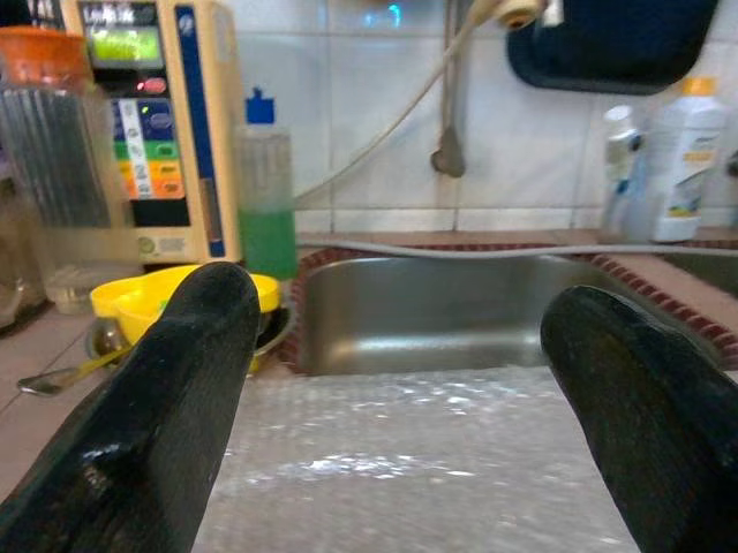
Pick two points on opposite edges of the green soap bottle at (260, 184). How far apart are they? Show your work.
Actual size: about 5.6 cm
Edge pixels: (240, 186), (292, 183)
Apparent size = sqrt((292 - 240)^2 + (186 - 183)^2) = 52 px
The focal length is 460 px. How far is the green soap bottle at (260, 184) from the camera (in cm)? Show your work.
Depth = focal length * actual size / apparent size = 460 * 5.6 / 52 = 49.5 cm
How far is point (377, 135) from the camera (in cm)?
66.7
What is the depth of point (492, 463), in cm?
25.3
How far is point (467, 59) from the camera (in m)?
0.640
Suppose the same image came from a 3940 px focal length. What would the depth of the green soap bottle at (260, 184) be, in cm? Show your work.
Depth = focal length * actual size / apparent size = 3940 * 5.6 / 52 = 424.3 cm
